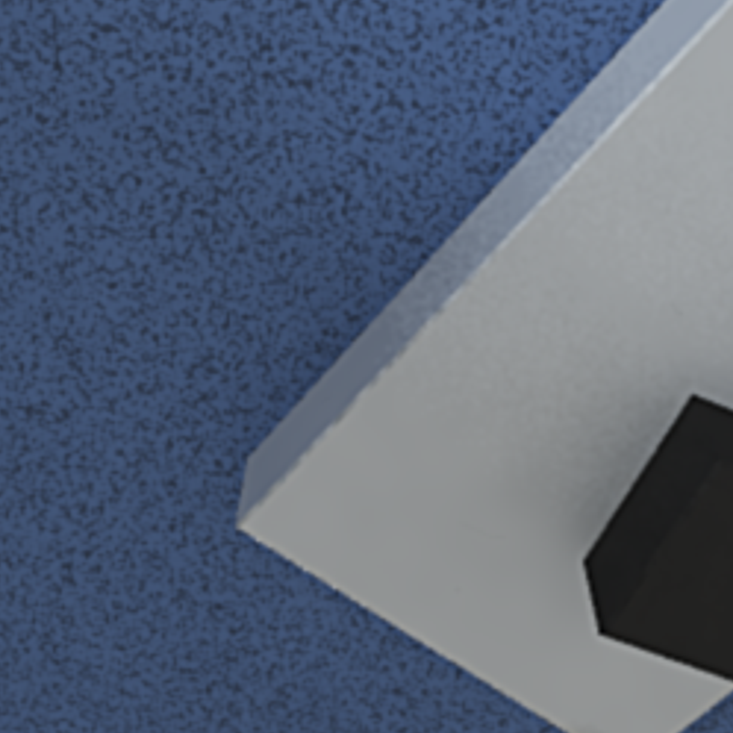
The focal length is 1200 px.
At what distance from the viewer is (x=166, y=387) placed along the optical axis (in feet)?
0.897

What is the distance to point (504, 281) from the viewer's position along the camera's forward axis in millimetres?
228

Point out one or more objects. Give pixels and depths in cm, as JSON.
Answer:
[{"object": "box", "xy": [731, 272], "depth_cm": 22.7}, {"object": "block", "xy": [719, 540], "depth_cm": 22.9}]

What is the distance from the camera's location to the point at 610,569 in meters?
0.247

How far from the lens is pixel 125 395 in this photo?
0.275m

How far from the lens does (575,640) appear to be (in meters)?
0.274

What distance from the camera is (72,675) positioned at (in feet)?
1.047
